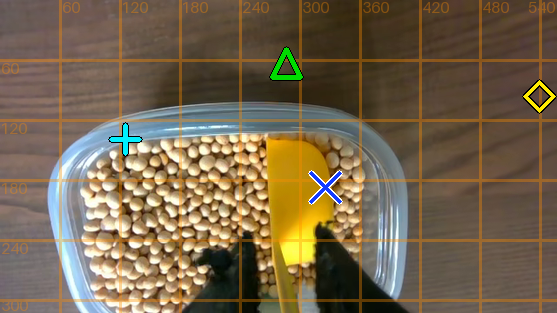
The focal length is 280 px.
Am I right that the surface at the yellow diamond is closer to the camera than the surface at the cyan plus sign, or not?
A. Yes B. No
B

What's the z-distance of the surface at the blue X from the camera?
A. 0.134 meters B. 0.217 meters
A

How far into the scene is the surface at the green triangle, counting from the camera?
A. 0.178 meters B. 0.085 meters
A

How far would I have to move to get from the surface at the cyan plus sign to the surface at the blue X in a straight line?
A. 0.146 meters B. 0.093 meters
B

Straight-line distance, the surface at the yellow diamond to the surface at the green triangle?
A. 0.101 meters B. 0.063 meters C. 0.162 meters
C

